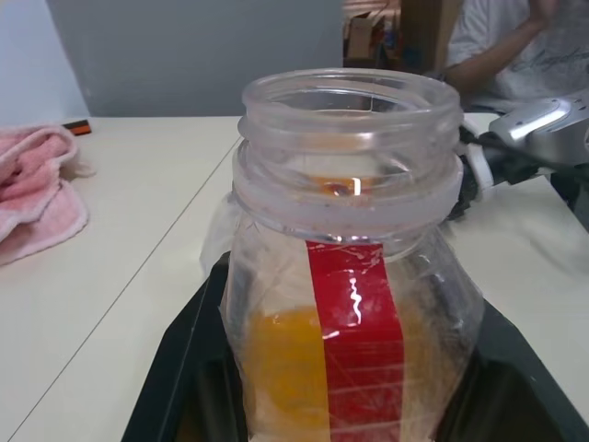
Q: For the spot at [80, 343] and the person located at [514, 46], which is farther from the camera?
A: the person located at [514, 46]
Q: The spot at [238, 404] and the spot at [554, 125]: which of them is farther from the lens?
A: the spot at [554, 125]
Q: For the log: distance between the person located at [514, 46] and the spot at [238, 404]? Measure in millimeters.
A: ~1112 millimeters
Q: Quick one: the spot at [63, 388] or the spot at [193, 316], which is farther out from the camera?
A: the spot at [63, 388]
